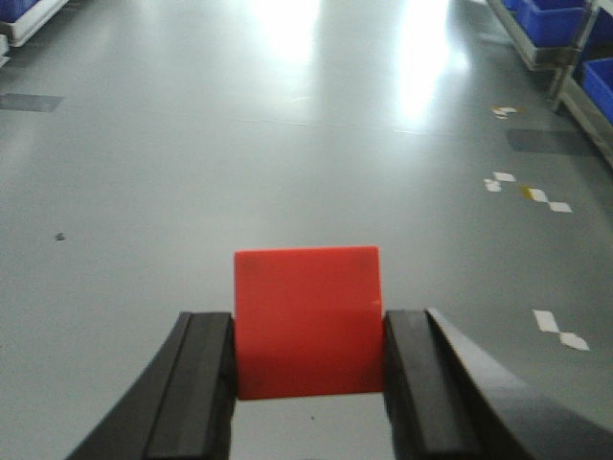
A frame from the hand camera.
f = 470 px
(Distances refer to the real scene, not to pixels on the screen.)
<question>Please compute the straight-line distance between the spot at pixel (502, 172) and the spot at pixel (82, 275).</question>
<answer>About 1471 mm</answer>
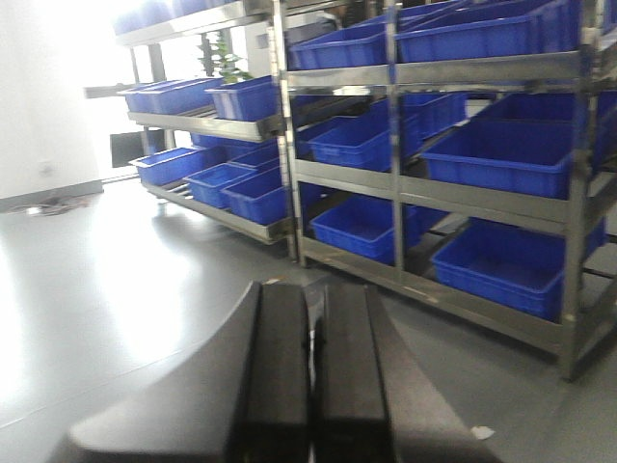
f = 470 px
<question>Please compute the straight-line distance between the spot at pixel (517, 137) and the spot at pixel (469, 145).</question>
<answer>About 163 mm</answer>
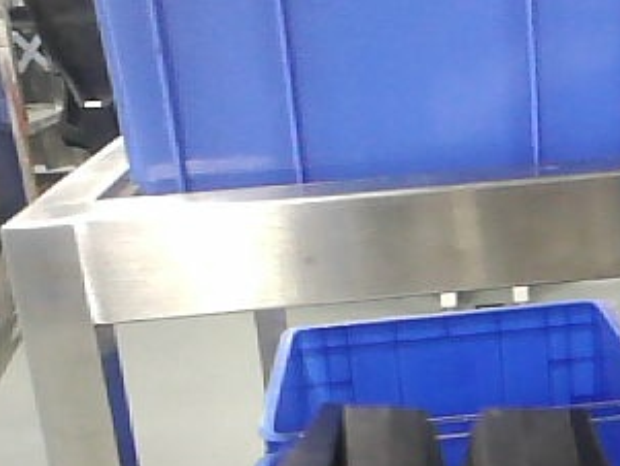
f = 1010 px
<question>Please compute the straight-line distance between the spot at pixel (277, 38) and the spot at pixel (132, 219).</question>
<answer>About 125 mm</answer>
